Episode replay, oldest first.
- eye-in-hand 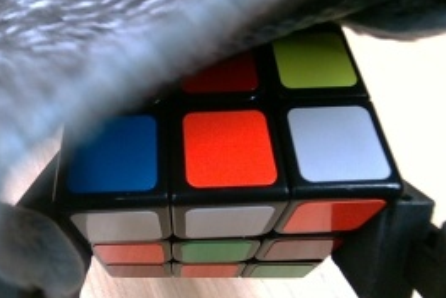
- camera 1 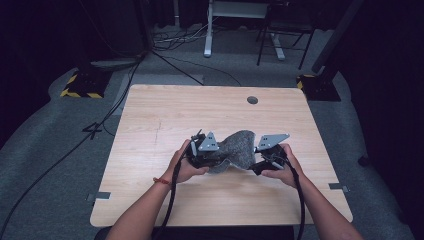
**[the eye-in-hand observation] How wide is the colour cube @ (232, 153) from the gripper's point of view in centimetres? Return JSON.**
{"value_cm": 6.1}

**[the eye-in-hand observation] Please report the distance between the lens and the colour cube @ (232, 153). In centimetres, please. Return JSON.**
{"value_cm": 6.6}

